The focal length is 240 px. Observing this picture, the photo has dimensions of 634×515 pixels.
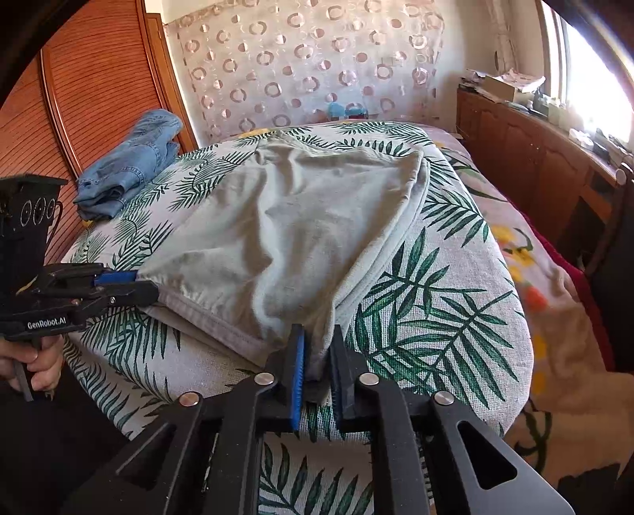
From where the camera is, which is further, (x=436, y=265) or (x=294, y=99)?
(x=294, y=99)

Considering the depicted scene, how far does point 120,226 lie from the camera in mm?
273

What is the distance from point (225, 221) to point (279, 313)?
101 mm

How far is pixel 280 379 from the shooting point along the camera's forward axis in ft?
0.267

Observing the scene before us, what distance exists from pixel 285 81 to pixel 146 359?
2.190 m

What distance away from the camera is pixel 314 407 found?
102 mm

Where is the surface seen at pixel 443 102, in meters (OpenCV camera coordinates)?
(1.049, -1.389, 1.559)

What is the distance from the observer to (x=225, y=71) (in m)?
1.559

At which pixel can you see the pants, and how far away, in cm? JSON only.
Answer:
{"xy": [285, 222], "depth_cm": 17.6}

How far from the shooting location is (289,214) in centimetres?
18.2

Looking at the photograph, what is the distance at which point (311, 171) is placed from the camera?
0.732 ft

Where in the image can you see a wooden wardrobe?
(79,99)

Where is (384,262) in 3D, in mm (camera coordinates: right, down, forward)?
(40, -7, 143)

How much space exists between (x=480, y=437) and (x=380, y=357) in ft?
0.203

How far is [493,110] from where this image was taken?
3.576 ft

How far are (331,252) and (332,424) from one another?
92 millimetres

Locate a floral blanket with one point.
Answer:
(555, 297)

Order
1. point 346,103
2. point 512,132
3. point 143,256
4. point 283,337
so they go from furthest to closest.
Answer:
point 346,103 > point 512,132 > point 143,256 > point 283,337

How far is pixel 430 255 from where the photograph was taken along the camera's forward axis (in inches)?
5.60

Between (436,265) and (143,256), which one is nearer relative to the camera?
(436,265)
